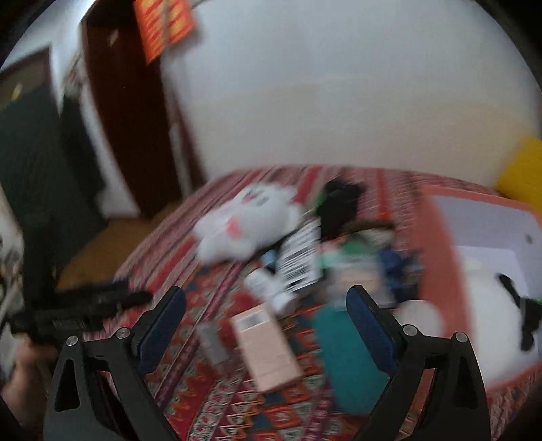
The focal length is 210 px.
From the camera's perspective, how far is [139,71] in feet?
3.587

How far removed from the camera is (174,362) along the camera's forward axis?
272 mm

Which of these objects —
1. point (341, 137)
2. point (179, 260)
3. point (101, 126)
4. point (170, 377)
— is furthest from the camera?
point (101, 126)

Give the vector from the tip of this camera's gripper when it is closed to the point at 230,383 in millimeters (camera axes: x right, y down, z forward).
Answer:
(-54, 181, 109)

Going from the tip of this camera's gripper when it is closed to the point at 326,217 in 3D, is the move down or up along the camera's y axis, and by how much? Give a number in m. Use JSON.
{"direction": "up", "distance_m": 0.065}

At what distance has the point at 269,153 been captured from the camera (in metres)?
0.839

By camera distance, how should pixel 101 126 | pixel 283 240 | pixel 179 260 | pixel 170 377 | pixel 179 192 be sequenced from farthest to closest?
pixel 179 192, pixel 101 126, pixel 179 260, pixel 283 240, pixel 170 377

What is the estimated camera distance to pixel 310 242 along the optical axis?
1.170 ft

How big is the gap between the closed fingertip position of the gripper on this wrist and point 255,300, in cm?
23.9

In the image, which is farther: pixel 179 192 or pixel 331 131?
pixel 179 192

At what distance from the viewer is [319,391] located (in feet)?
0.687

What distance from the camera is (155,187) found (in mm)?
1691

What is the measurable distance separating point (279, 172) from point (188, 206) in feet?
1.171

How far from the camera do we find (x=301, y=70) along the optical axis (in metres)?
0.569

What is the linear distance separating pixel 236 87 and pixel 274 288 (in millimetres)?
779

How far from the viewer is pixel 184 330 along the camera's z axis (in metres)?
0.321

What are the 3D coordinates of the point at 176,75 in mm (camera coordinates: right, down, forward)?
(-434, -743, 733)

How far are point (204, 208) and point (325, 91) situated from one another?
0.579 meters

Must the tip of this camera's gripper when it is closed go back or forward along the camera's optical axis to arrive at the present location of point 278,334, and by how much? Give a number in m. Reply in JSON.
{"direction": "forward", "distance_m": 0.126}

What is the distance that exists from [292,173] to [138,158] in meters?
1.466

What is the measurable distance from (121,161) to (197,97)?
1.116m

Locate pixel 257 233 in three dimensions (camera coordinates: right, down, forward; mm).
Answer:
(-18, 5, 395)

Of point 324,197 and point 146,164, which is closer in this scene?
point 324,197

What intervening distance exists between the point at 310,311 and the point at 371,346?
24.4 cm

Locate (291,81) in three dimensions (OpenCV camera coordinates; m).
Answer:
(0.085, -0.535, 0.611)

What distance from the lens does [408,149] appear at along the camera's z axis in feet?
1.900

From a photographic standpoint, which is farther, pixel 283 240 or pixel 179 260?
pixel 179 260
